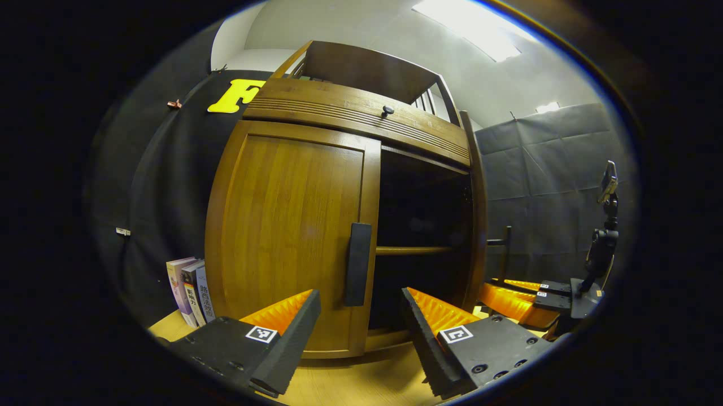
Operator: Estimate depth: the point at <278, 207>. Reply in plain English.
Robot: It's roughly 10.0 in from the lens.
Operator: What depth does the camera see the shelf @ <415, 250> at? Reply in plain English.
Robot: That's 12.7 in.
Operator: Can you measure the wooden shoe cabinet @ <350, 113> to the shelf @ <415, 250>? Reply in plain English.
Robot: roughly 13.2 in
